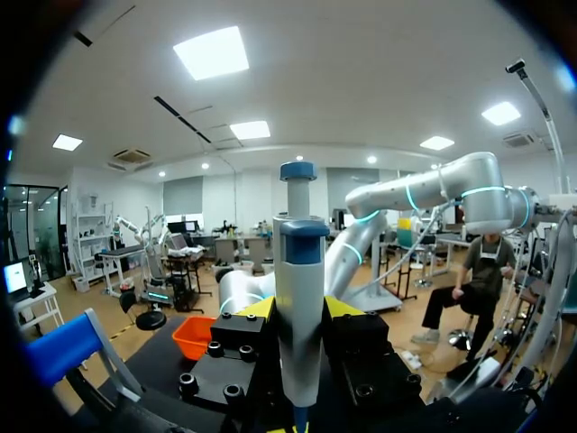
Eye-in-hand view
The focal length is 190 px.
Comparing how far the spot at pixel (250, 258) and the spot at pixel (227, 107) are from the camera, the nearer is the spot at pixel (227, 107).
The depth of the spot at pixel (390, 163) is 15 feet.
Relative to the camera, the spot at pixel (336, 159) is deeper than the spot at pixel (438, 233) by 4 feet.
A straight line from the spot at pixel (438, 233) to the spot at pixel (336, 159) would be 10 feet long.
